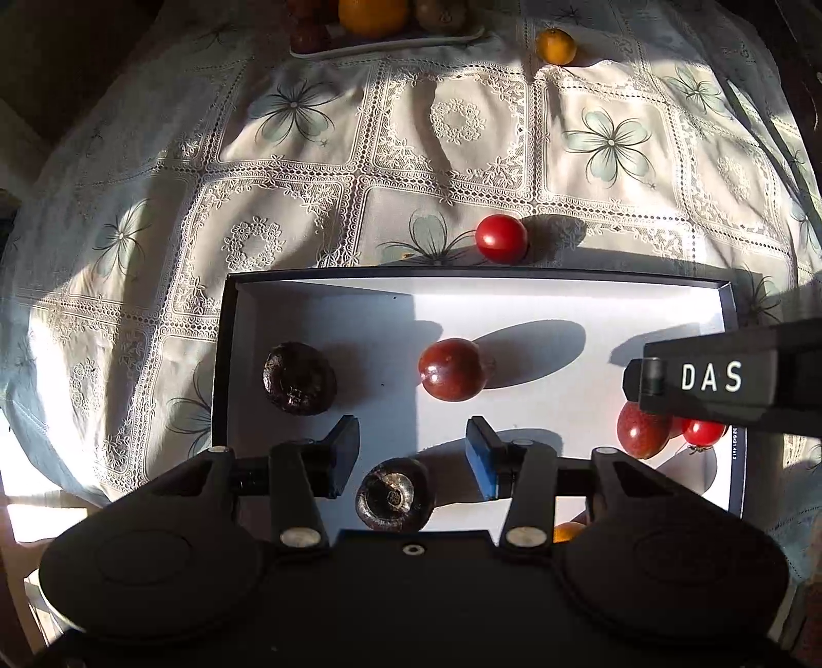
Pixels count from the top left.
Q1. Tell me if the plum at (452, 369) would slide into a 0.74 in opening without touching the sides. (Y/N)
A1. N.

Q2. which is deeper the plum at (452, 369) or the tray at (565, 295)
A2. tray

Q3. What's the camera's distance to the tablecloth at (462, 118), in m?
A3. 0.270

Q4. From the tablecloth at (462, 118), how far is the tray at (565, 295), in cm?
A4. 16.2

